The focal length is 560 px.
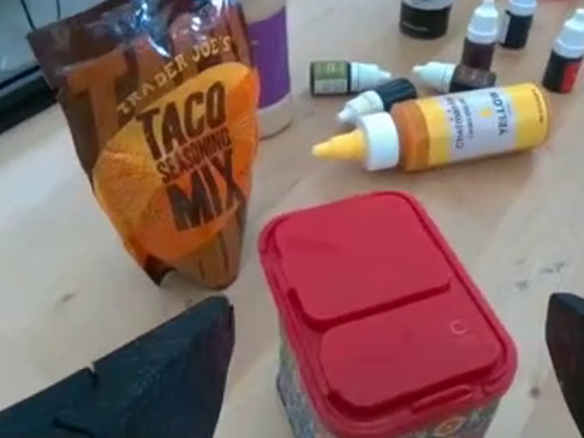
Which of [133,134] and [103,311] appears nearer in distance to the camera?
[133,134]

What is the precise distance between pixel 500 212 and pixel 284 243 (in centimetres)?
15.7

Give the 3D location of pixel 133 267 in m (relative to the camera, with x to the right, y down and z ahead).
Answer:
(-0.067, 0.020, 0.242)

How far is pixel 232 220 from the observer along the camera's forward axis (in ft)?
0.724

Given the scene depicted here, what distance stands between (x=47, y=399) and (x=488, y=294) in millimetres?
190

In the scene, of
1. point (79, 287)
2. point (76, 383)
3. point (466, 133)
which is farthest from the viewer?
point (466, 133)

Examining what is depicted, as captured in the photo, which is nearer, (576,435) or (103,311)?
(576,435)

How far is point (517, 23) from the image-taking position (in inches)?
13.79

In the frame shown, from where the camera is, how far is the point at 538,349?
0.668ft

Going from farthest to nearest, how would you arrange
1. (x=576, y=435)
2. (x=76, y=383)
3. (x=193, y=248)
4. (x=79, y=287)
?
(x=79, y=287)
(x=193, y=248)
(x=576, y=435)
(x=76, y=383)

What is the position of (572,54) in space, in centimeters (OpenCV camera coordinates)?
(16.1, -9.5, 30.6)

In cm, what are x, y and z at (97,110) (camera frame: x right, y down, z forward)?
(-5.6, -3.1, 16.4)

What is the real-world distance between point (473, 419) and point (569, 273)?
137 millimetres

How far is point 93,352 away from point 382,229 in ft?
0.428

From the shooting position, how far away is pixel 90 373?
7.6 cm

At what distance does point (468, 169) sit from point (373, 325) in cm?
18.3

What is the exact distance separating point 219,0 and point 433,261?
115mm

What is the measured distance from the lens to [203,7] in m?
0.181

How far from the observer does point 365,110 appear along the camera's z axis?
0.962ft

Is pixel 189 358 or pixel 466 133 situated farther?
pixel 466 133

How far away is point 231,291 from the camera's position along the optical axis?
23.1 centimetres

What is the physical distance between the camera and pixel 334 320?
12.0 centimetres

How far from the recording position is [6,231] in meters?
0.261
